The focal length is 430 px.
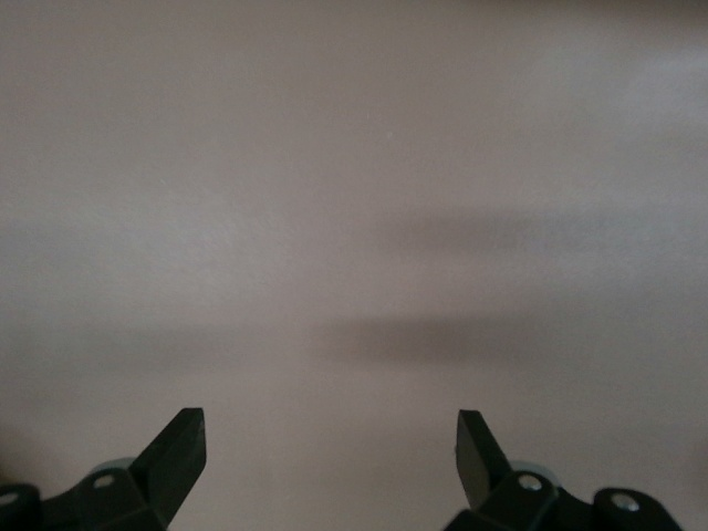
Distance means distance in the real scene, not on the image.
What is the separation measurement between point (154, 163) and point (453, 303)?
254 millimetres

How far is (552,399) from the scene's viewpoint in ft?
1.111

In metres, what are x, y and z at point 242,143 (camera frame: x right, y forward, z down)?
(-0.087, 0.326, -0.097)

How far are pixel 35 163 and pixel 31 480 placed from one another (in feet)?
0.833

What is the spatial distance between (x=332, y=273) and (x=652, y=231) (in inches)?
9.84

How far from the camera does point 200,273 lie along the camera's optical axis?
0.333 metres

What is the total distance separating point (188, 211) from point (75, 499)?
0.845ft

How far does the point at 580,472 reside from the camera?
343mm

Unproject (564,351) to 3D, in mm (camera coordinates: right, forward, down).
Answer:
(163, 336, 64)

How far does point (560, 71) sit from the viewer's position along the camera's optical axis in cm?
32.1

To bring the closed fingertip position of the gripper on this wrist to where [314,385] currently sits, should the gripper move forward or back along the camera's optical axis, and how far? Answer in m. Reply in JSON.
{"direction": "forward", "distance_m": 0.174}

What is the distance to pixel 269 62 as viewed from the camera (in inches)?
12.67

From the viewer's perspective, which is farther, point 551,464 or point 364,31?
point 551,464

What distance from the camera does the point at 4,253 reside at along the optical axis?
1.090 ft

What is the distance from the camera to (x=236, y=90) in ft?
1.061

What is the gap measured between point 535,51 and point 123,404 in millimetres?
422

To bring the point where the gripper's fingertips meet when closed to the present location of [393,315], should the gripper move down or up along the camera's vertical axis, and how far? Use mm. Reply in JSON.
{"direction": "up", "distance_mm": 27}

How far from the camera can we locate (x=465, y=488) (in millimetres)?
137

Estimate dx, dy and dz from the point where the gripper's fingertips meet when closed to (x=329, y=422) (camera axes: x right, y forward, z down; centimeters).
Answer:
(-1.2, 17.6, 5.8)

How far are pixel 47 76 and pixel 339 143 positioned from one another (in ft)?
0.747

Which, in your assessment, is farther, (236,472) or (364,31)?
(236,472)

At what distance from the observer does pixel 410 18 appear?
319 mm

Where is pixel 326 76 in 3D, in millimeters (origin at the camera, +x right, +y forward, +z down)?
(-23, 322, -146)

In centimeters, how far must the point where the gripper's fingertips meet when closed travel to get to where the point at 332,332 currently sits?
17.2
